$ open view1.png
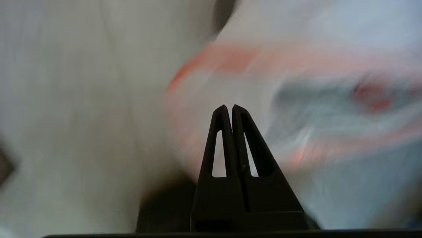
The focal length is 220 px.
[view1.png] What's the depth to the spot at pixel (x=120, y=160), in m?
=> 0.58 m.
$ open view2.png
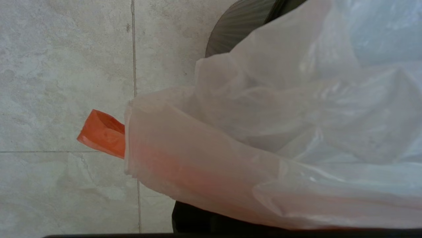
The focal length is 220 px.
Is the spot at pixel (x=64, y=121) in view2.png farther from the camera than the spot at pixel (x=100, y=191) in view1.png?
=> No.
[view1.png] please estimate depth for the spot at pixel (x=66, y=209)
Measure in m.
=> 0.64 m.
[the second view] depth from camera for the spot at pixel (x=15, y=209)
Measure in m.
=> 0.37 m.
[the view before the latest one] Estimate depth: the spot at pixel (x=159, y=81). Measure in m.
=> 0.48 m.
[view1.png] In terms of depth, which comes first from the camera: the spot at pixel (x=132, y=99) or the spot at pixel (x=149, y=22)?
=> The spot at pixel (x=149, y=22).
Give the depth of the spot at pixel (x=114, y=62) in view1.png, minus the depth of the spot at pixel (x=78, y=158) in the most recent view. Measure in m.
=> 0.09 m.
